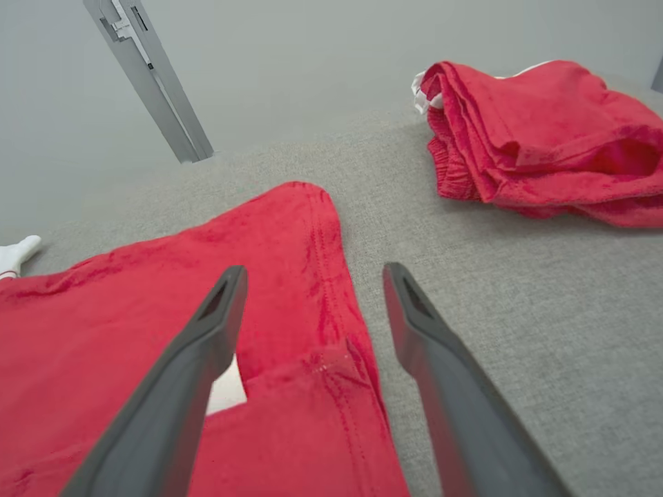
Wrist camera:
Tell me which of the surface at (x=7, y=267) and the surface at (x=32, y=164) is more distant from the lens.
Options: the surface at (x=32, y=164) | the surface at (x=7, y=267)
the surface at (x=32, y=164)
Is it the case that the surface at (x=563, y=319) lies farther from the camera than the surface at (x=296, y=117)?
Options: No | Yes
No
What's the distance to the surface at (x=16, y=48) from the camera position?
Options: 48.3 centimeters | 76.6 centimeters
48.3 centimeters
